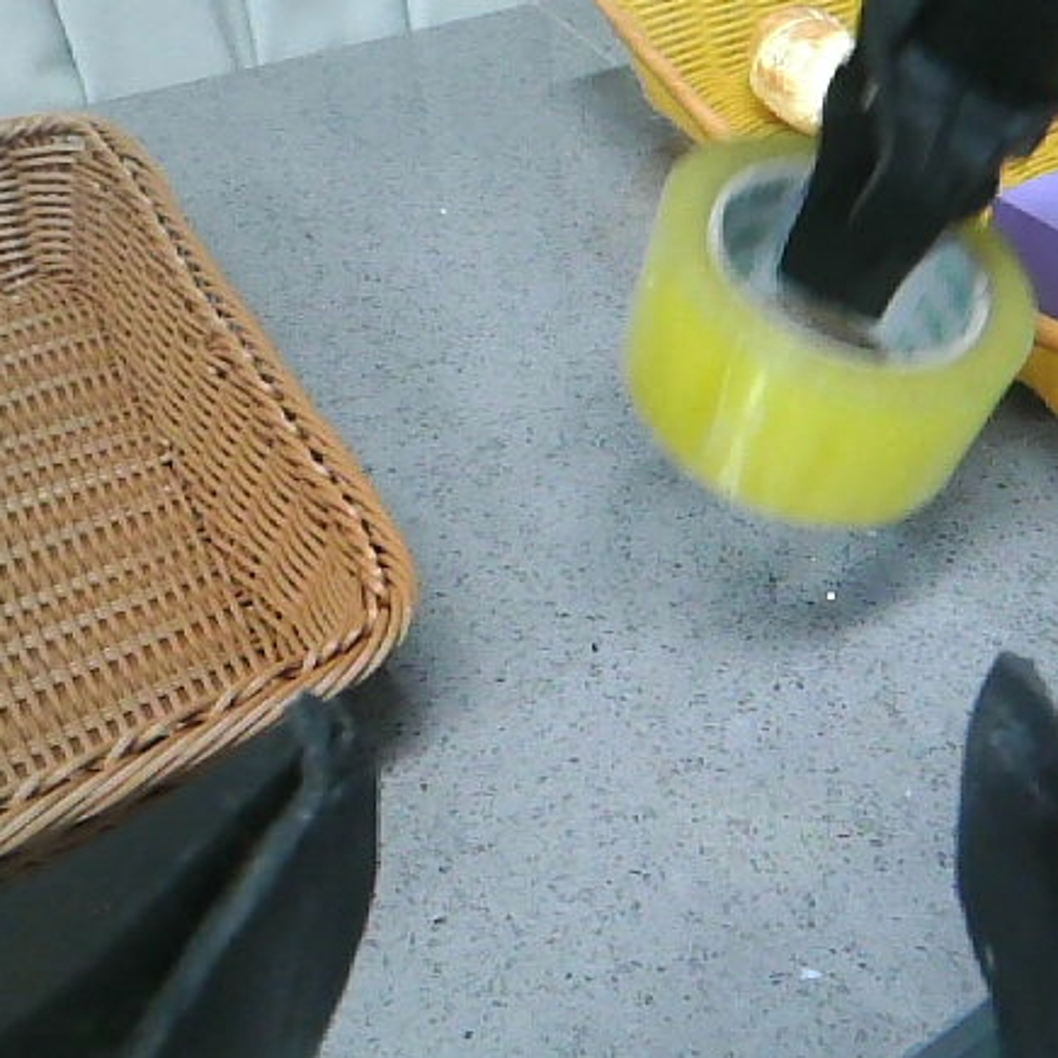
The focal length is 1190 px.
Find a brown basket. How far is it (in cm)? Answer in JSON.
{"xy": [161, 556], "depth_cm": 39.9}
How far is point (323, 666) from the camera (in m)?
0.309
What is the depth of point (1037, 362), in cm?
44.0
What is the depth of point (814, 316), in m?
0.359
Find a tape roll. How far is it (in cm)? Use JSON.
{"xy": [806, 425], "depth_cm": 30.4}
